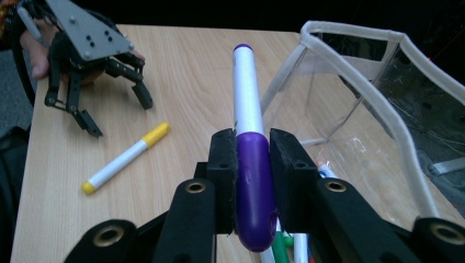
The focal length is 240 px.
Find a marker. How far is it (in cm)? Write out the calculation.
Position in the image: (150, 138)
Opposite edges: (83, 191), (168, 124)
Span in the image = √((168 − 83)² + (191 − 124)²) = 108 px
Real span ≈ 13.3 cm
Distance from the camera = focal length × real span / span in the image = 240 × 13.3 / 108 = 29.6 cm
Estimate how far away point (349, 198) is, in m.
0.07
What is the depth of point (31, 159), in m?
0.28
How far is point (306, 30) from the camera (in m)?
0.23
